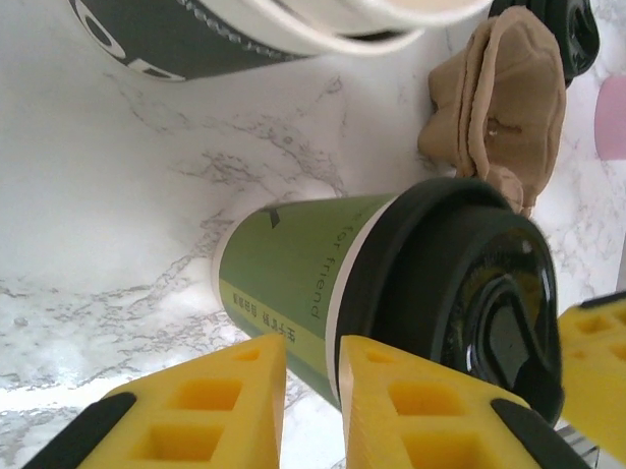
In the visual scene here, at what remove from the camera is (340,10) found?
0.213ft

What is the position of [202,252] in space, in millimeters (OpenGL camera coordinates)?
(-51, -8, -182)

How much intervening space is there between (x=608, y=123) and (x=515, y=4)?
10.99 inches

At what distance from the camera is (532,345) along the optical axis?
120 millimetres

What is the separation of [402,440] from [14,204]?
0.480 feet

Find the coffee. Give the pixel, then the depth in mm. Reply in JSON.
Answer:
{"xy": [293, 265], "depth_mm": 130}

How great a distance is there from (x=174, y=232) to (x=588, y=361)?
16.1cm

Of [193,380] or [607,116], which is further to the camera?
[607,116]

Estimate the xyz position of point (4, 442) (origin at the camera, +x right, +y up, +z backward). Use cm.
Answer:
(-11.1, -7.4, -14.2)

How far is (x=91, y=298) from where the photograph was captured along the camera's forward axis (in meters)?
0.155

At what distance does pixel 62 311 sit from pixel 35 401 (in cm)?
3.4

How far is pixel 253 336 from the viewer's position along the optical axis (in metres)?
0.160

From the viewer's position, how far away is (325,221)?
0.133 m

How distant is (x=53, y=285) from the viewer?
0.479 feet

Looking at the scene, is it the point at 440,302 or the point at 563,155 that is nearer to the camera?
the point at 440,302

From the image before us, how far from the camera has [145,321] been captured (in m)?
0.169

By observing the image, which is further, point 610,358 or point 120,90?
point 120,90

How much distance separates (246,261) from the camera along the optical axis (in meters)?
0.158
